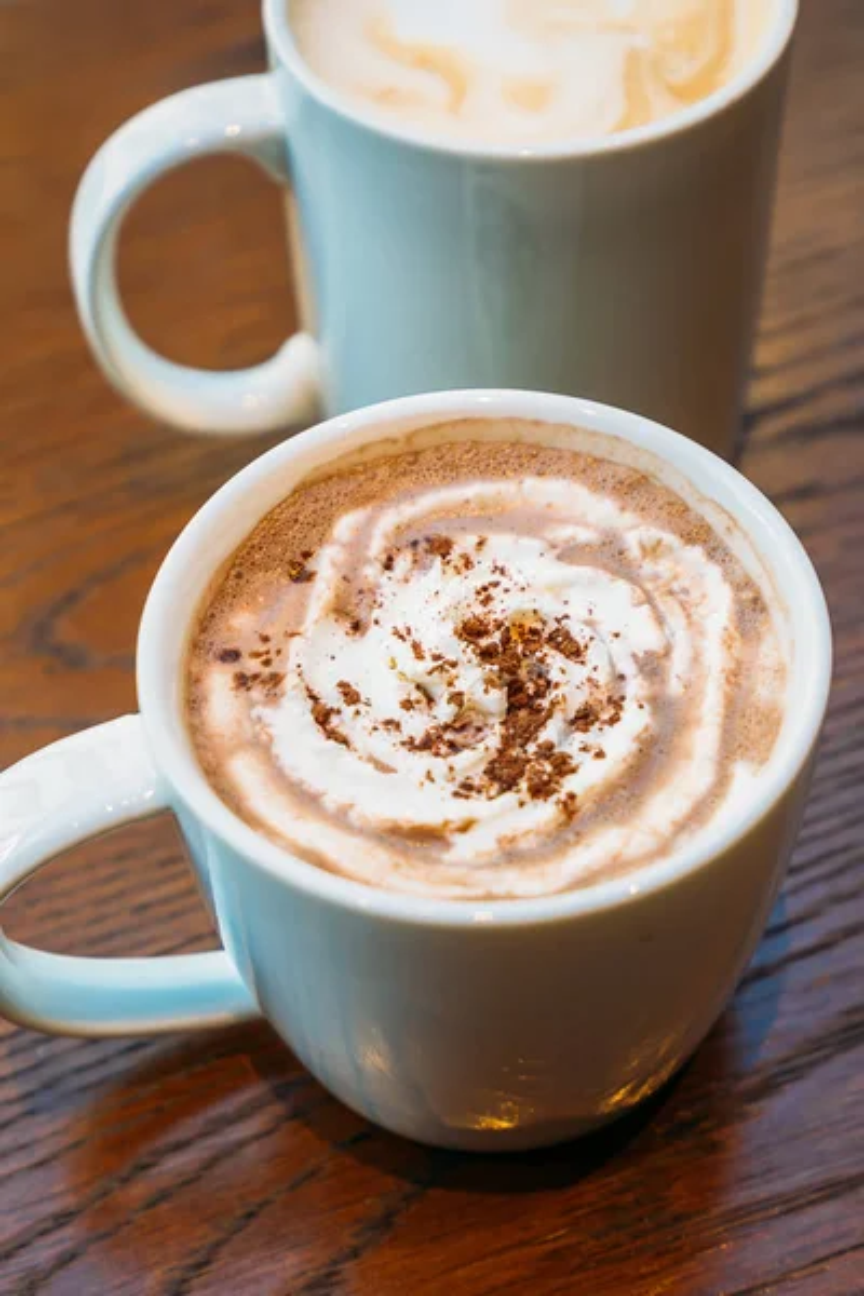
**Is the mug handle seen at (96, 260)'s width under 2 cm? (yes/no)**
no

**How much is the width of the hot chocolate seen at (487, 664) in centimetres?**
8 cm

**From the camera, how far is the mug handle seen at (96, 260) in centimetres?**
46 cm

